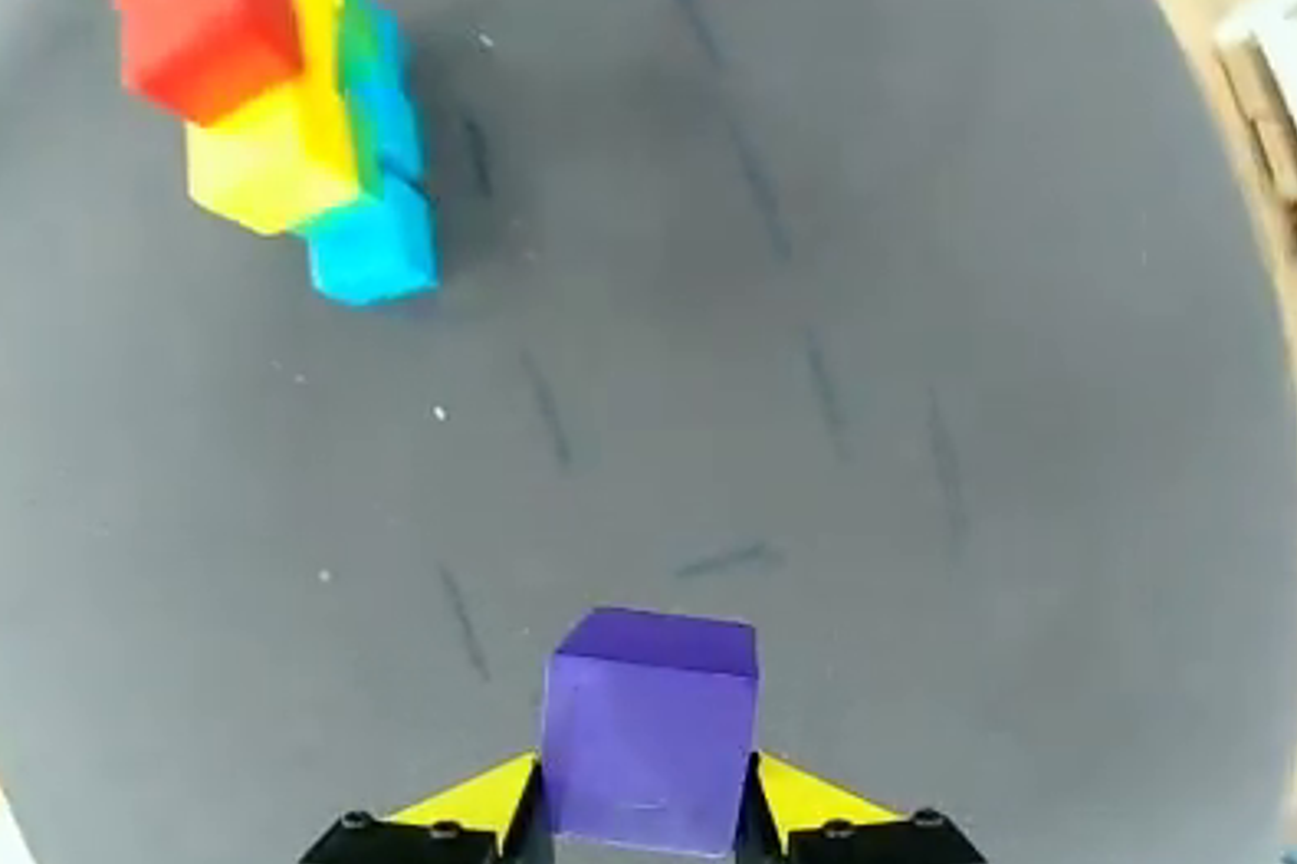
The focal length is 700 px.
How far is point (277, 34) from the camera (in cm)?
10.4
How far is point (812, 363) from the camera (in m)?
0.207
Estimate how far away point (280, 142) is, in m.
0.117
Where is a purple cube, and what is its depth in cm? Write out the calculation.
Position in the image: (651, 721)
Edge pixels: (543, 720), (752, 744)
Size in the image = √((752 - 543)² + (744 - 720)²) = 210 px
Actual size ≈ 2.9 cm
Depth = focal length · actual size / size in the image = 700 · 2.9 / 210 = 9.7 cm
